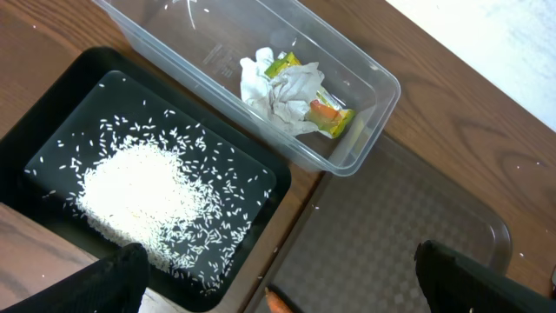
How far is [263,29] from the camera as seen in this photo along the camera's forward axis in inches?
14.58

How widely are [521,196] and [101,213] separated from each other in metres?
0.597

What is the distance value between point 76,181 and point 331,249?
0.313m

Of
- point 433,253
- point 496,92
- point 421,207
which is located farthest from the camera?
point 496,92

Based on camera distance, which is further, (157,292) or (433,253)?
(157,292)

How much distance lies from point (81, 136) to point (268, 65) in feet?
0.779

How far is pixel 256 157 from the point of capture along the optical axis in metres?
0.358

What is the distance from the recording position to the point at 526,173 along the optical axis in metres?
0.451

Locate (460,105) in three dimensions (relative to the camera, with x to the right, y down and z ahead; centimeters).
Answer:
(28.6, -8.1, 44.5)

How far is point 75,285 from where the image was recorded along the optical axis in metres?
0.064

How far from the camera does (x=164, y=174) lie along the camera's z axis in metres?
0.334

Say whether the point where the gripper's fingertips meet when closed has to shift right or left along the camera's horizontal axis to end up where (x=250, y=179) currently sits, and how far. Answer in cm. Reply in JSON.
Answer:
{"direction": "left", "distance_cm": 3.6}

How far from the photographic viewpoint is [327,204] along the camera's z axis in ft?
1.219

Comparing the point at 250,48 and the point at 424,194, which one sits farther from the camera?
the point at 424,194

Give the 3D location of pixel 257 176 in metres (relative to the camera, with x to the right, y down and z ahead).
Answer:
(-0.028, 0.024, 0.357)

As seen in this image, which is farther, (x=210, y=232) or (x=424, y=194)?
(x=424, y=194)

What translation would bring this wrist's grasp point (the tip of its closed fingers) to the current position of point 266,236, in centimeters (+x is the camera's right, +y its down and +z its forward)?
(-1.6, 6.5, 25.6)

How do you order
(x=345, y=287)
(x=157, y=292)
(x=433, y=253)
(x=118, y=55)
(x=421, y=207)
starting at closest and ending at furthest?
(x=433, y=253) < (x=157, y=292) < (x=118, y=55) < (x=345, y=287) < (x=421, y=207)

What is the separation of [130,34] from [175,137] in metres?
0.119

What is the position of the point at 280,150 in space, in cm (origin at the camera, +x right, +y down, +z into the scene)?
(0.0, -0.8, 35.5)

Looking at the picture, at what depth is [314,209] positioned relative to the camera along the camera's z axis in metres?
0.367

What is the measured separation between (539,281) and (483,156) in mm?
204

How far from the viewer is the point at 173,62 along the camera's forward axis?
0.273 metres

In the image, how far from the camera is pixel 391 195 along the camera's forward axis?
15.49 inches

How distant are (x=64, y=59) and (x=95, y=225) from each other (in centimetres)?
20.1

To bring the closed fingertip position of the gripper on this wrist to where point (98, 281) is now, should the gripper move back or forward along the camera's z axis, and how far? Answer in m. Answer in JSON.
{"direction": "back", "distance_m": 0.025}

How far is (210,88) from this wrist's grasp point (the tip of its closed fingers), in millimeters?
211
